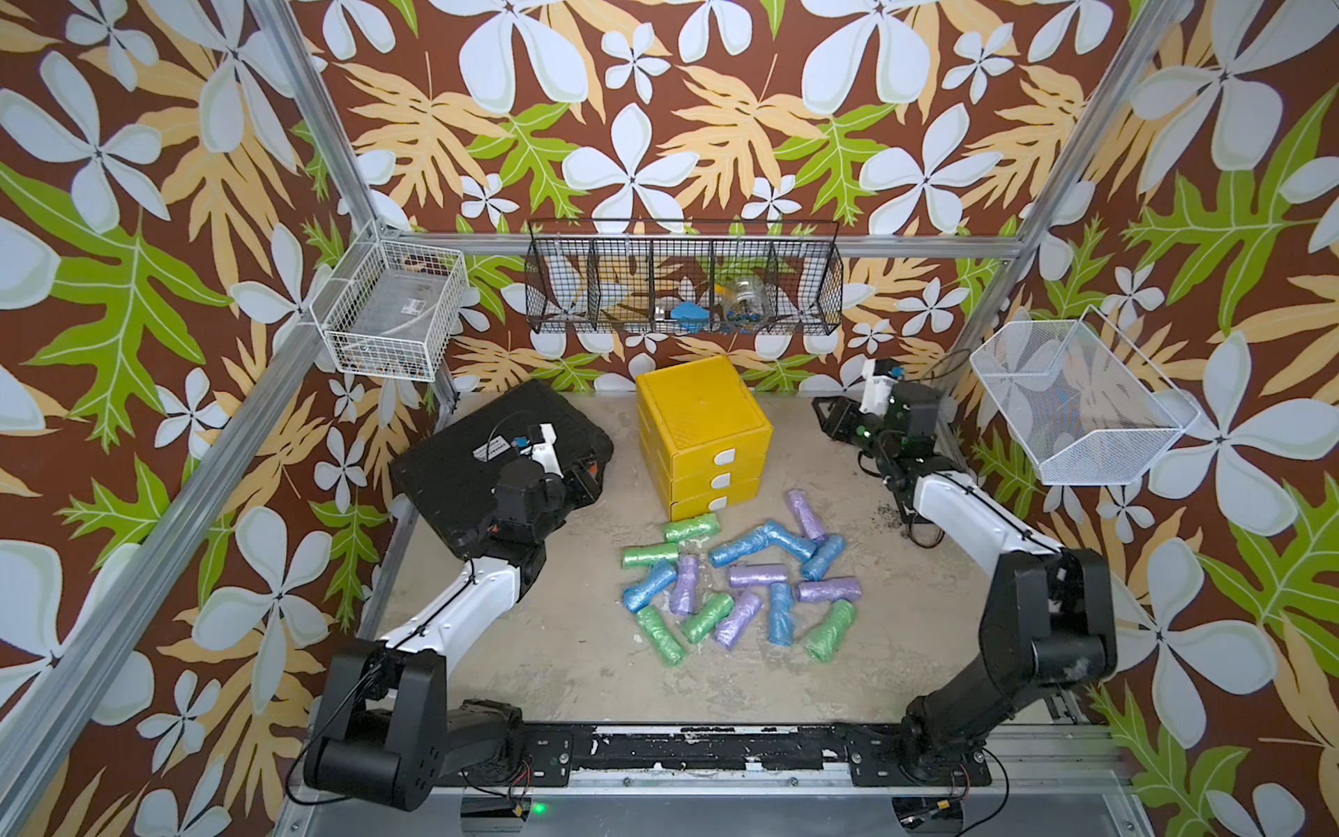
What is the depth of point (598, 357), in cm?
119.1
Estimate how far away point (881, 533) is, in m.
1.007
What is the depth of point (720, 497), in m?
0.976
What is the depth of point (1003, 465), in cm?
104.4
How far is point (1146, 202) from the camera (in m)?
0.724
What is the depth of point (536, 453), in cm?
76.5
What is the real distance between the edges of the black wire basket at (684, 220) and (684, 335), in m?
0.209
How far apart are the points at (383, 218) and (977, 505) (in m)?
1.050
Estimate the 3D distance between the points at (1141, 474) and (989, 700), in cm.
43.6
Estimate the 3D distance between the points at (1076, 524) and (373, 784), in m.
1.023
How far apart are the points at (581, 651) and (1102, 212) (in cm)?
110.2
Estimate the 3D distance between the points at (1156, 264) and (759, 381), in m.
0.713
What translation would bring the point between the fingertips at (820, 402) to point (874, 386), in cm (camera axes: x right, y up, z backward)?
5.8, 1.9, 9.1
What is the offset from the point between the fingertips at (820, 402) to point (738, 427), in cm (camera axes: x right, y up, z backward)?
-14.9, -4.5, 2.5
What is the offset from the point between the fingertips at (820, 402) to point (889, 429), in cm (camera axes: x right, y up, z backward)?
4.7, -5.3, 17.4
